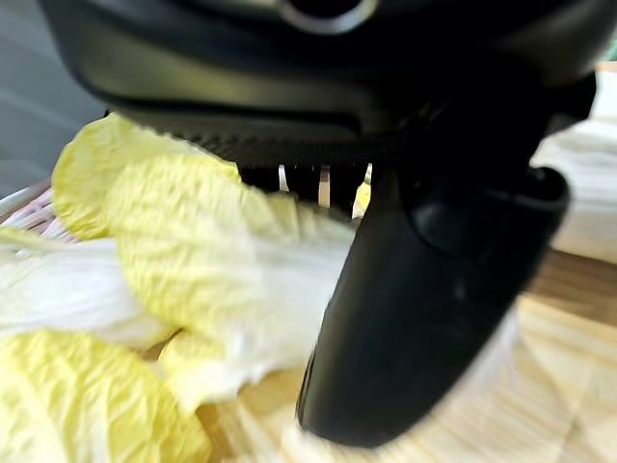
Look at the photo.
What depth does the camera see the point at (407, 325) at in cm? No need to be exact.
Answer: 7 cm.
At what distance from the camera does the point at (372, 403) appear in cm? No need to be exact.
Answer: 8 cm.
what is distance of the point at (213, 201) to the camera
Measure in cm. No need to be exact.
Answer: 13 cm.
